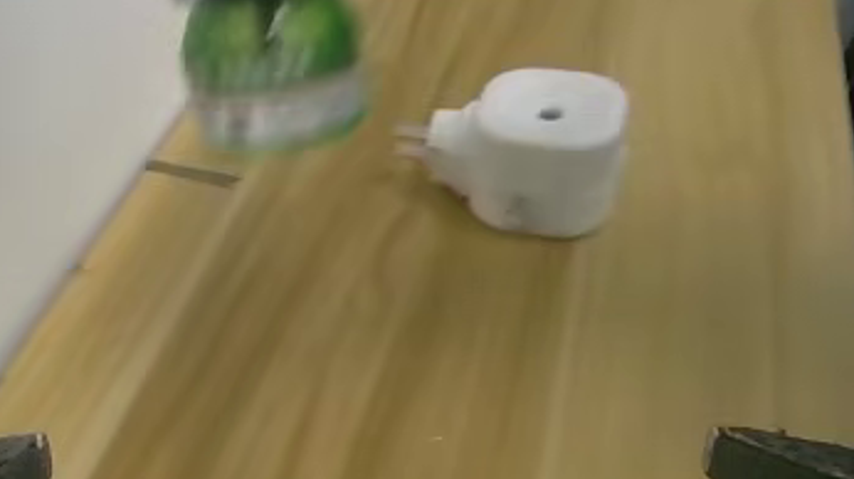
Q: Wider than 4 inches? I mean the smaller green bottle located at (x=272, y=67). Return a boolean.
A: false
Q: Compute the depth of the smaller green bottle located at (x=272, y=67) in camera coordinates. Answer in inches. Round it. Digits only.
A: 9
